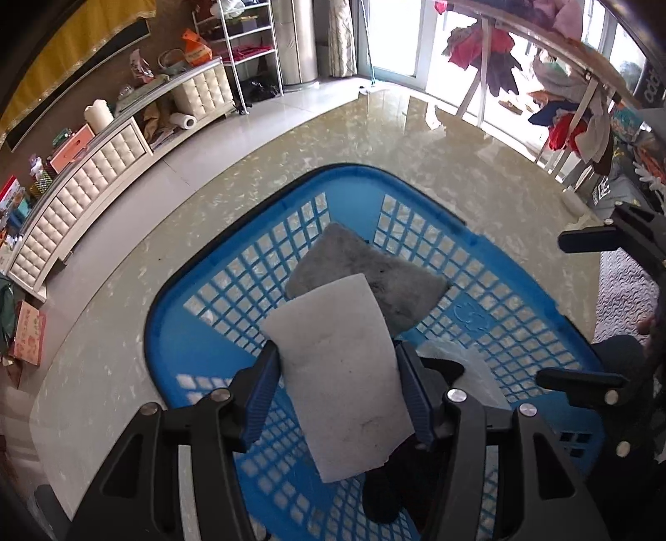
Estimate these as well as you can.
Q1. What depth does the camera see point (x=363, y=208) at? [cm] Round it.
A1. About 15cm from the camera.

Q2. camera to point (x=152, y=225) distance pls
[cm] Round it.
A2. Depth: 84cm.

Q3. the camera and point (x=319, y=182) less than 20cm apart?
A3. yes

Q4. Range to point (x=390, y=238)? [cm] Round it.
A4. The camera is 16cm from point (x=390, y=238).

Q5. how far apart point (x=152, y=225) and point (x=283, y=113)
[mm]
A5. Approximately 896mm.

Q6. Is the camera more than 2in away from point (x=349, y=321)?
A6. yes

